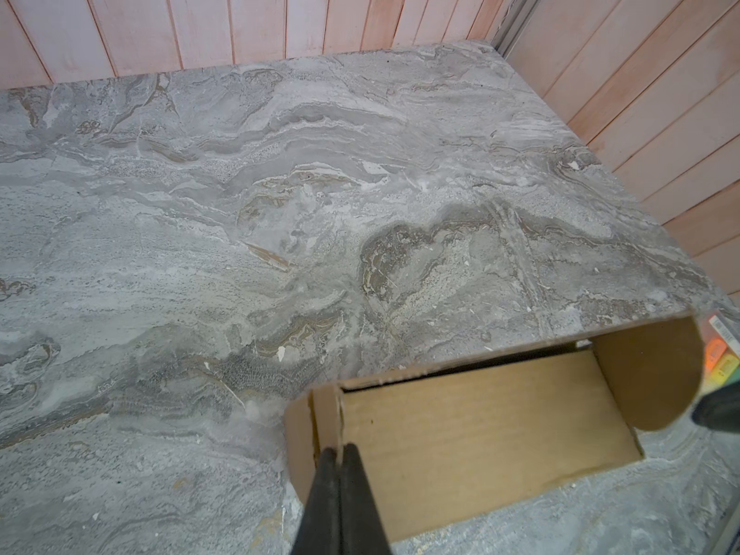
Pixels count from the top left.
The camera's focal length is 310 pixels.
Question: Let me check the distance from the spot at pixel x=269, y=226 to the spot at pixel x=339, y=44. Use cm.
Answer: About 33.7 cm, straight-line.

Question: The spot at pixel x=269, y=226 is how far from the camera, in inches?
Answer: Around 12.6 in.

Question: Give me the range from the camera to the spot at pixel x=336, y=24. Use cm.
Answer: I'd estimate 46.1 cm.

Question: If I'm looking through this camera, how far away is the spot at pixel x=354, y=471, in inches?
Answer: About 3.1 in.

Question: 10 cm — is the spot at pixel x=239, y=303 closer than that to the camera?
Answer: nope

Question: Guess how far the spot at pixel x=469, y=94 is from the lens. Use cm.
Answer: Estimated at 54.2 cm.

